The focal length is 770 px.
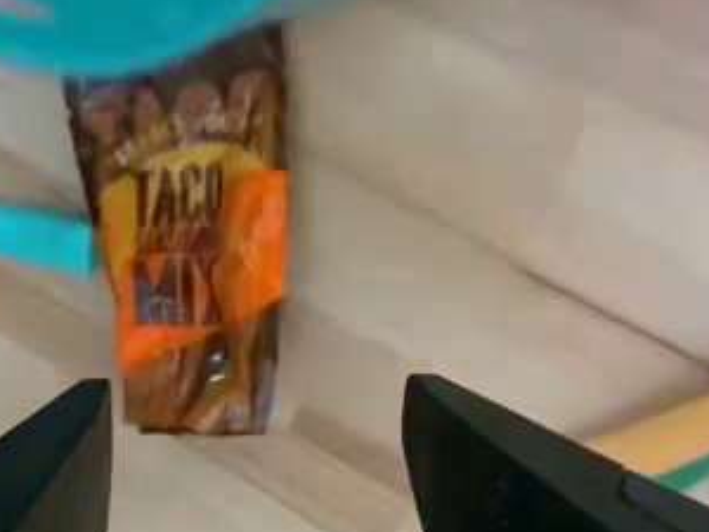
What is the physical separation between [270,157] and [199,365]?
0.221 ft

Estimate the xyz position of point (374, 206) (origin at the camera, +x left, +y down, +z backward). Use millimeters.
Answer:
(-5, -18, -237)

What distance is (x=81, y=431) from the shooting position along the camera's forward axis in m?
0.08

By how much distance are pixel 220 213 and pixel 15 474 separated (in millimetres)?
167

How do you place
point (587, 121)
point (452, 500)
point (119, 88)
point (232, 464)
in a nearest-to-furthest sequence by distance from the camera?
point (452, 500) → point (587, 121) → point (119, 88) → point (232, 464)

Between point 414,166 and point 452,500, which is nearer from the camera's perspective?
point 452,500

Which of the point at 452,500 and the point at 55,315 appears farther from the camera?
the point at 55,315

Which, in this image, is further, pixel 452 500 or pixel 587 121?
pixel 587 121

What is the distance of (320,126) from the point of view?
23.5 cm

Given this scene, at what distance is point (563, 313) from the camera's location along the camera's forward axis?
233 mm

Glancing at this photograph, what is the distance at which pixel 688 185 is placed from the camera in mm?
219

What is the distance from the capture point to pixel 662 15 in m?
0.21

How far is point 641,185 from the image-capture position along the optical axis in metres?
0.22

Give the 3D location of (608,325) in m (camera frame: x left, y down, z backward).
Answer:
(-0.069, 0.017, -0.230)

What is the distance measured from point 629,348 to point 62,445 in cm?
18.6

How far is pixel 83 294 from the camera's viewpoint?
0.878 feet

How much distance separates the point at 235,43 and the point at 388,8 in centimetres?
4.5

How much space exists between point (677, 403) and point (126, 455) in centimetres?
18.2

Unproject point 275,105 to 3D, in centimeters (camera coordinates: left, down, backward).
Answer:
(2.4, -4.7, -22.9)

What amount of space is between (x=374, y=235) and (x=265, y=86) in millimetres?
55

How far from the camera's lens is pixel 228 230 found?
0.23 meters

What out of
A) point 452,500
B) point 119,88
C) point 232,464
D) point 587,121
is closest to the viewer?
point 452,500

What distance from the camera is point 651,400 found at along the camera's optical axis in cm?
23.2
